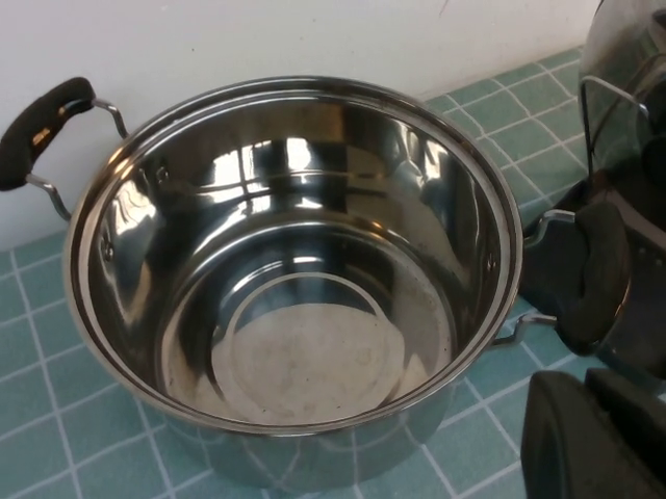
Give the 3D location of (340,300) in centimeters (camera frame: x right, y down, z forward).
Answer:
(0.8, 3.1, 45.7)

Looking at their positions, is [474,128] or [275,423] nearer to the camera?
[275,423]

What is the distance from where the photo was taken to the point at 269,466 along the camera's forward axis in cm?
32.2

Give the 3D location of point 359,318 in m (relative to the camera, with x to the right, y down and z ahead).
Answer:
(0.022, 0.043, 0.447)

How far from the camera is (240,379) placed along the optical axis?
1.376ft

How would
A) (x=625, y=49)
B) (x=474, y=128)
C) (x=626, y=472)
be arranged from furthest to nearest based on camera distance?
(x=474, y=128), (x=625, y=49), (x=626, y=472)

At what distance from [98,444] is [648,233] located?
38.9 cm

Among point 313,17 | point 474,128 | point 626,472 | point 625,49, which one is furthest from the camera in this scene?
point 474,128

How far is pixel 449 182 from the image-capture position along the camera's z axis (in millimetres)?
392

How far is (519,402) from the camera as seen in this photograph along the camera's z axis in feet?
1.367

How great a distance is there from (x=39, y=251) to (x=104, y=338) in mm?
247

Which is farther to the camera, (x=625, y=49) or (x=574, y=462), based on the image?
(x=625, y=49)

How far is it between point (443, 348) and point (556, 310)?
0.096m

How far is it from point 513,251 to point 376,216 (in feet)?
0.487

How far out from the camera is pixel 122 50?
1.399ft

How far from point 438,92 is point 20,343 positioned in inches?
16.43

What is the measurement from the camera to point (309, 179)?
1.482 feet

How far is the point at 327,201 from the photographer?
18.26 inches

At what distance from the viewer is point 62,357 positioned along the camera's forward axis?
44.6cm

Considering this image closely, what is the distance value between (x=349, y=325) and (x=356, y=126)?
13.9 cm

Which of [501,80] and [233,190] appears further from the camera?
[501,80]

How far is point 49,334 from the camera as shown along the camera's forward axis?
0.457 meters

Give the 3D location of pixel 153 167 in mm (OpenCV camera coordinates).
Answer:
(-109, -56, 392)
